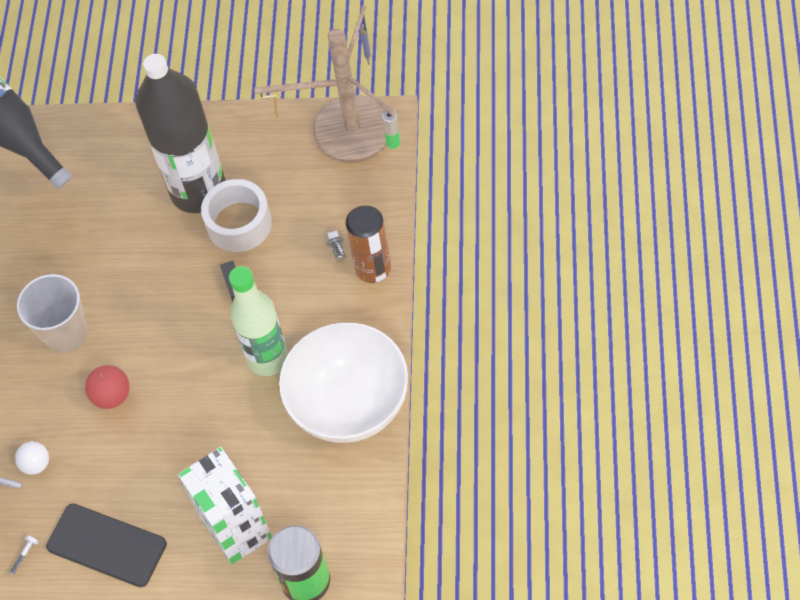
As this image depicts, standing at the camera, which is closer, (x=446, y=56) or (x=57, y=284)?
(x=57, y=284)

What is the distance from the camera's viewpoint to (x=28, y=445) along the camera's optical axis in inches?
86.36

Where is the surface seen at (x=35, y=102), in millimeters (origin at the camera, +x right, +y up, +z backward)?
(-749, 406, -3295)

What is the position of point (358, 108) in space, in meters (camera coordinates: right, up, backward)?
(-0.064, 0.294, -2.462)

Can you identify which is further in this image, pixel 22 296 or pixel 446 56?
pixel 446 56

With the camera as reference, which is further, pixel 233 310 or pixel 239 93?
pixel 239 93

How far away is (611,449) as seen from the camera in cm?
282.0

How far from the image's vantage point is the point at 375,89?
3.24 meters

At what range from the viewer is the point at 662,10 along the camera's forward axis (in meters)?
3.28

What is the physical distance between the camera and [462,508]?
2789 mm

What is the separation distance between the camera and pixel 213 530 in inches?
80.00

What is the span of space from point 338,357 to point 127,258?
1.217 ft

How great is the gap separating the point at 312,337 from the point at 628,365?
0.86 m

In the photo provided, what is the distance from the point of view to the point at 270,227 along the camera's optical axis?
2.38 metres

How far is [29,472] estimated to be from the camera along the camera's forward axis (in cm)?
219.3

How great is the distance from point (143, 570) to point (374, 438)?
357 millimetres

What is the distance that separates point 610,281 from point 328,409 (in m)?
0.92

